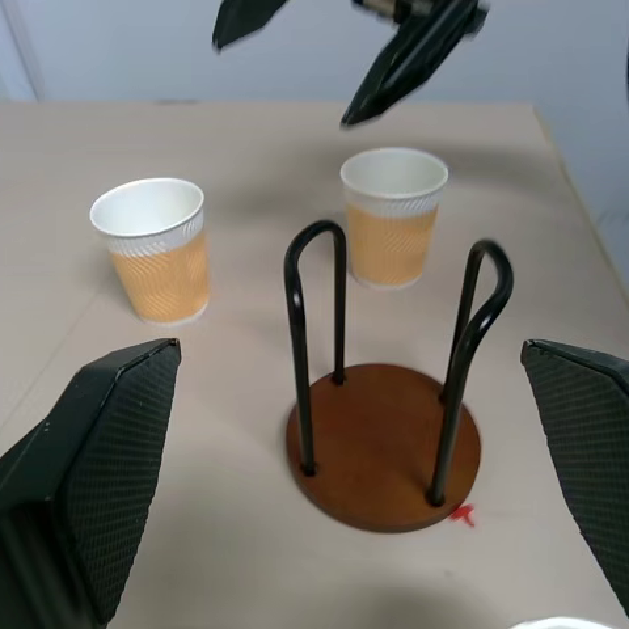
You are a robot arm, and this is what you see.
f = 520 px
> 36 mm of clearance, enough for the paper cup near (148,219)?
nope
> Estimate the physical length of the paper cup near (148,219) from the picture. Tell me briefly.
A ruler laid along the paper cup near (148,219) would read about 103 mm.
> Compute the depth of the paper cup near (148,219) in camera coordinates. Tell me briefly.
Seen from the camera, the paper cup near (148,219) lies at a depth of 383 mm.
